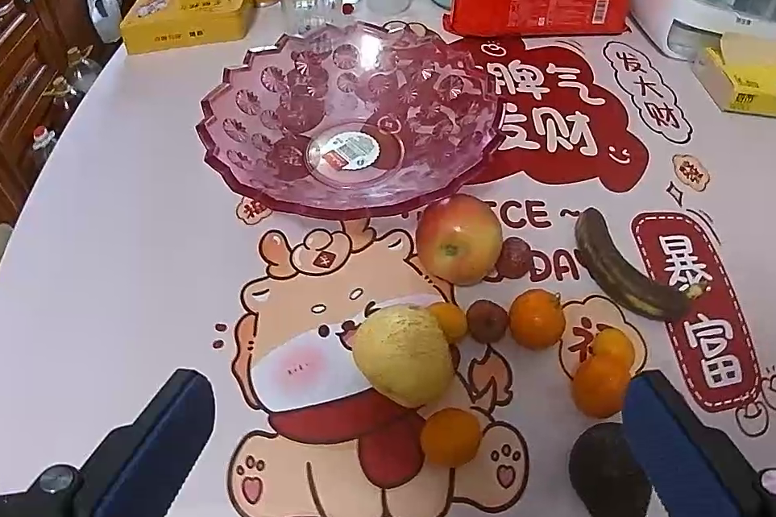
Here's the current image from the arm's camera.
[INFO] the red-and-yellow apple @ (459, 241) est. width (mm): 66
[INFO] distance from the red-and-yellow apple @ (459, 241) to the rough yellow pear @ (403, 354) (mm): 110
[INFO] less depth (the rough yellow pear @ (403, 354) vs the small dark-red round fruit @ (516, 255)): rough yellow pear
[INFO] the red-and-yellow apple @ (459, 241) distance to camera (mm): 368
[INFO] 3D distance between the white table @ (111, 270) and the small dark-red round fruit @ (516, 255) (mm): 356
